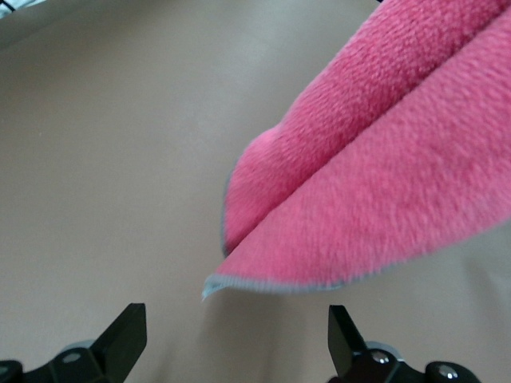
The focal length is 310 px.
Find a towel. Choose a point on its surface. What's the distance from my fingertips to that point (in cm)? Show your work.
Where the fingertips would meet: at (238, 311), depth ≈ 16.4 cm
Towel: at (382, 169), depth ≈ 12.5 cm
Forward = object depth - fingertip depth = 12.5 - 16.4 = -3.9 cm
Right of the fingertips ≈ 6.1 cm
Down from the fingertips ≈ -7.3 cm
Total distance = √(forward² + right² + down²) = √((-3.9)² + 6.1² + (-7.3)²) = 10.3 cm
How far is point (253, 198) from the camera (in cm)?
17.9
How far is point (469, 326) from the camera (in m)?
0.447
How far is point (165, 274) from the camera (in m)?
0.328
